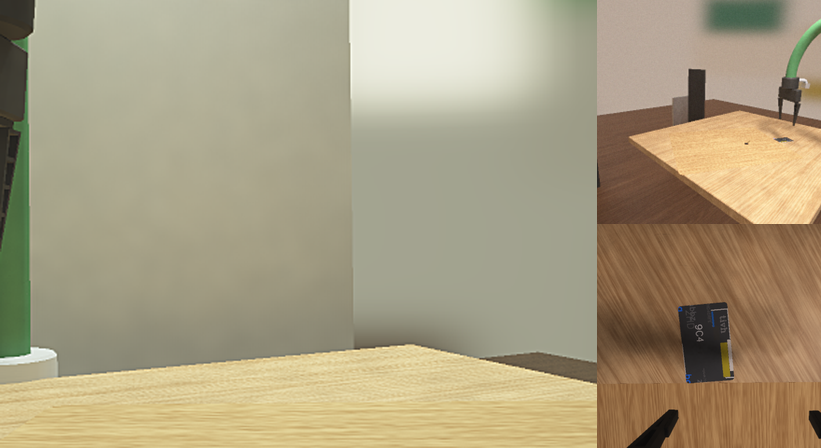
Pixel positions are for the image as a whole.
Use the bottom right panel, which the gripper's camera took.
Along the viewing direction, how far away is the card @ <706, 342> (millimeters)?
263 mm.

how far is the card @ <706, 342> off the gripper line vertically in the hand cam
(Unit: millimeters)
Estimate: 26 mm up.

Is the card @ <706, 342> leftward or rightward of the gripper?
Left, as far as I can tell.

